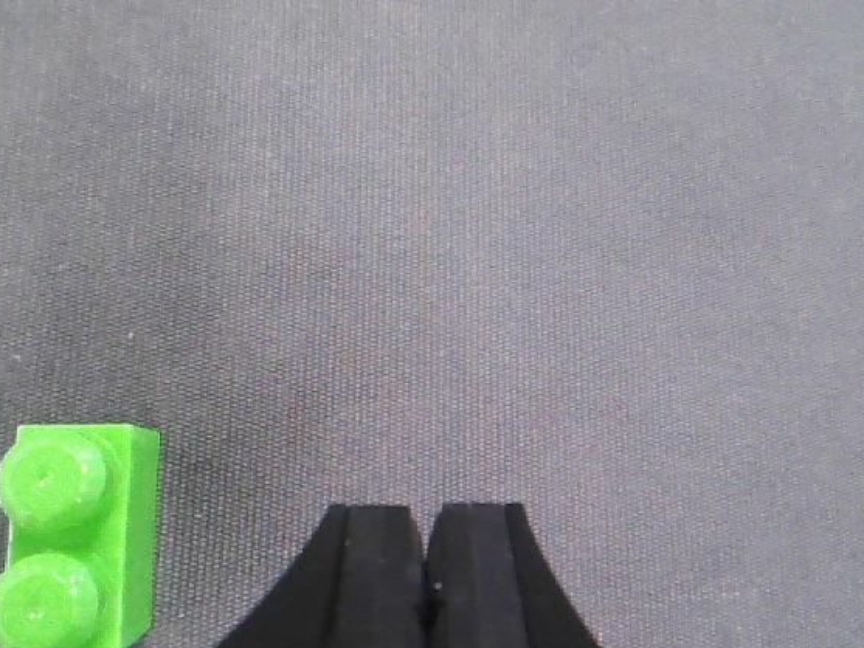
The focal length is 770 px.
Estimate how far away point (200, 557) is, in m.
0.24
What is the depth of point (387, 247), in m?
0.27
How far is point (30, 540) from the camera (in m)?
0.20
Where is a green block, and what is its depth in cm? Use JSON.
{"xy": [76, 484], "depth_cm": 20.2}
